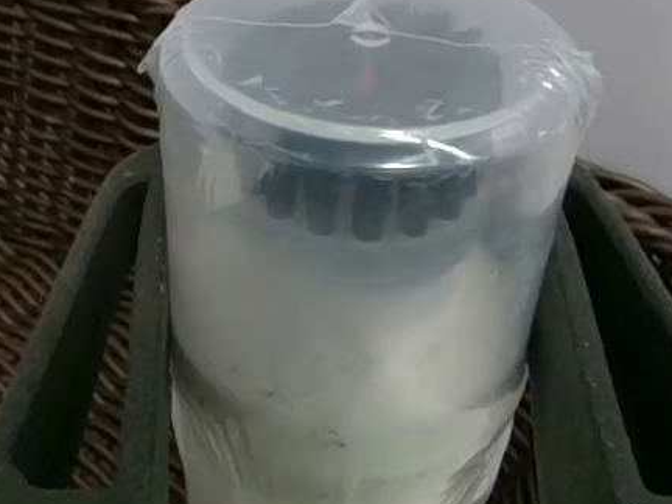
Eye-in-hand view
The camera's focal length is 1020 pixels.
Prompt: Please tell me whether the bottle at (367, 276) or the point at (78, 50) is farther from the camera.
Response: The point at (78, 50), I'd say.

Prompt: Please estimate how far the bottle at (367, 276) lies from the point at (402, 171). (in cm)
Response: Close to 1.2 cm.

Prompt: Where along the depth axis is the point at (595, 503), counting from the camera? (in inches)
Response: About 3.6 in from the camera.

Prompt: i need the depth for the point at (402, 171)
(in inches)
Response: It's roughly 3.8 in from the lens.

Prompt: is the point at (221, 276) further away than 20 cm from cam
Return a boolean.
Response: False

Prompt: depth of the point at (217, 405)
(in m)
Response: Roughly 0.115 m.

